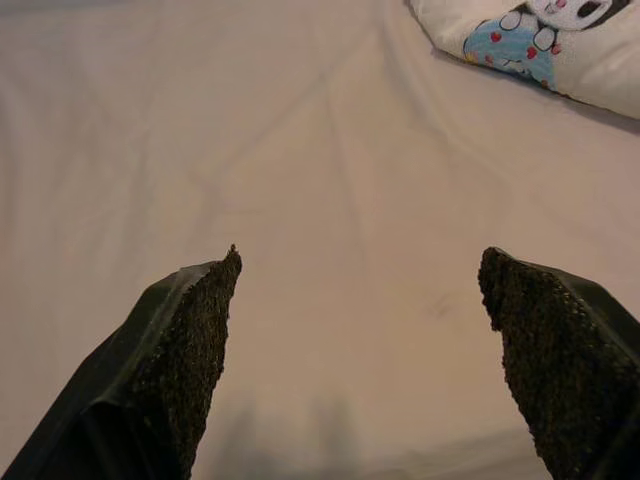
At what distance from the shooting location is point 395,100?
0.534 meters

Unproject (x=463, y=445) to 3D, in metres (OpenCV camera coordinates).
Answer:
(0.110, 0.161, 0.310)

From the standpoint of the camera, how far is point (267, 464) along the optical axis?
318mm

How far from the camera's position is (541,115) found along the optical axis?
47.6 centimetres

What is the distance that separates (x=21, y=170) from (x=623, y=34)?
0.734 m

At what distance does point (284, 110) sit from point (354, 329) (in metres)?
0.327

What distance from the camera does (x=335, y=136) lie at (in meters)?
0.510

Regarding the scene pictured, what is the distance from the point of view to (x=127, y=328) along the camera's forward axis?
0.070m

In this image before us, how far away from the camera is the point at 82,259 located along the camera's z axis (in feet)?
1.466

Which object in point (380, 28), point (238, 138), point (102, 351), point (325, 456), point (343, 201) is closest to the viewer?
point (102, 351)

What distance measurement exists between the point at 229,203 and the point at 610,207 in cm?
39.7

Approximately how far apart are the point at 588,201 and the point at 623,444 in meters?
0.415

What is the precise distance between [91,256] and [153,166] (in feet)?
0.451

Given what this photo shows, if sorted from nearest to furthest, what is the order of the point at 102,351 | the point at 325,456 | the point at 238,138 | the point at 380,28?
the point at 102,351 < the point at 325,456 < the point at 238,138 < the point at 380,28

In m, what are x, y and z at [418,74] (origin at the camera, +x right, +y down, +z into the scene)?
(0.135, -0.222, 0.556)

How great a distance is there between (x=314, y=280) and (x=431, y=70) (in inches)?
13.85

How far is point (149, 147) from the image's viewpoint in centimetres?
53.9

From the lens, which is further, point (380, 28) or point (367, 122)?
point (380, 28)

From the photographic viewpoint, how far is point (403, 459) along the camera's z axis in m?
0.310

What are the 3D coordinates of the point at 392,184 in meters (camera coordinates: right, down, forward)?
(0.081, -0.057, 0.453)

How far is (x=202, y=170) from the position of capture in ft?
1.653

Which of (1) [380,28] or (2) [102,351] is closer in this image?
(2) [102,351]

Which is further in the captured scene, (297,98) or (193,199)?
(297,98)
